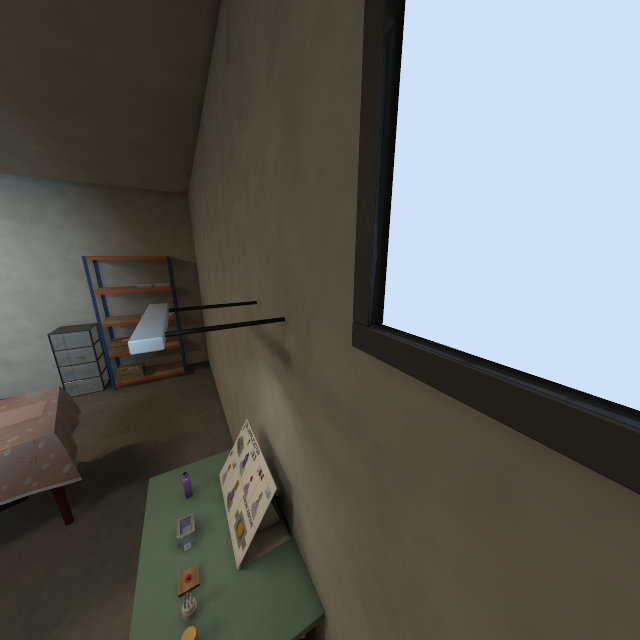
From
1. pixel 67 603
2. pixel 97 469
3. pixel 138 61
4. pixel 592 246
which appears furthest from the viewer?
pixel 97 469

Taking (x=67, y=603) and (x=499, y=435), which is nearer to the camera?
(x=499, y=435)

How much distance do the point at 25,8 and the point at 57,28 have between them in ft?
0.29

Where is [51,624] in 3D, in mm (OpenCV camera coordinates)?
(-1358, 1540, 1231)

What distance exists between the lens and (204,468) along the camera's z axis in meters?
1.21

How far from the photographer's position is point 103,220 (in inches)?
128.02

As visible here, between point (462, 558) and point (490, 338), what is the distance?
277mm

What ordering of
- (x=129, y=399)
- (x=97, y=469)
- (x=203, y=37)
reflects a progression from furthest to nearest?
(x=129, y=399) → (x=97, y=469) → (x=203, y=37)

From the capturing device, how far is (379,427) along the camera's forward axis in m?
0.40

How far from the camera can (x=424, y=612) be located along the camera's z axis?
36.1cm

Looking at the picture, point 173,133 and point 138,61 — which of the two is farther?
point 173,133

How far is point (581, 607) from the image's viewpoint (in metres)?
0.20

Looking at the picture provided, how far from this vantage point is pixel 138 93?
139.0 centimetres

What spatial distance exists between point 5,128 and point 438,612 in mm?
3374

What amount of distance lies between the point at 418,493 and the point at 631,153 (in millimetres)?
399

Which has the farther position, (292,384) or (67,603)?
(67,603)

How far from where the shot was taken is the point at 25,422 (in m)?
1.60

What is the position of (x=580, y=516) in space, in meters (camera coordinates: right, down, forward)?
(0.207, 0.156, 0.193)

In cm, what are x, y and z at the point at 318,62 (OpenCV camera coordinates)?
(-0.3, -44.4, 42.0)

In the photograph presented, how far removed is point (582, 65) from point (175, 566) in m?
1.38

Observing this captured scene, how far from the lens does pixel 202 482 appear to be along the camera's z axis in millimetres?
1138

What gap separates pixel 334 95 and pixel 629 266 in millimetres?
442

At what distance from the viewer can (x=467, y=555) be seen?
0.939ft
